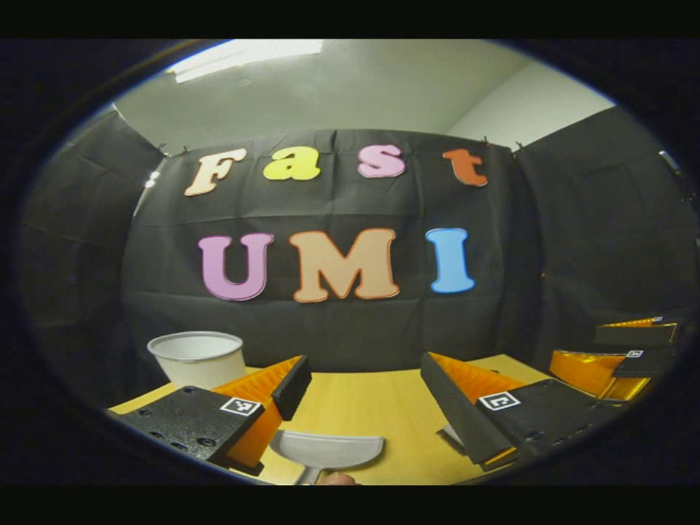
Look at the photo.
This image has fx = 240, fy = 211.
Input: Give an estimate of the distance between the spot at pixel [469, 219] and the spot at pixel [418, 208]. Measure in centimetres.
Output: 18.3 cm.
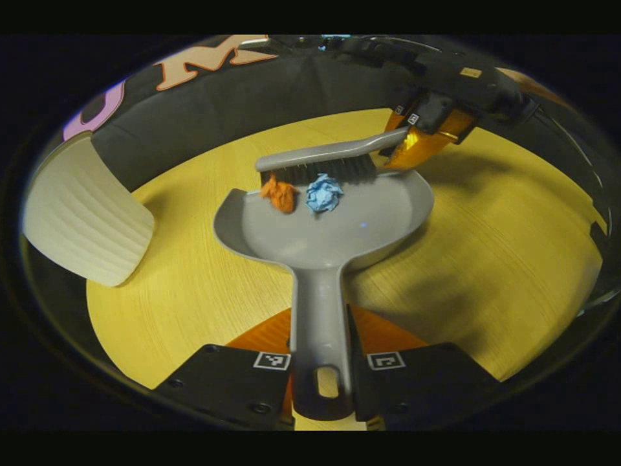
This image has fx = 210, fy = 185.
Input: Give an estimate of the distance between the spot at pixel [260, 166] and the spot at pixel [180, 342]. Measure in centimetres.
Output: 22.2 cm.
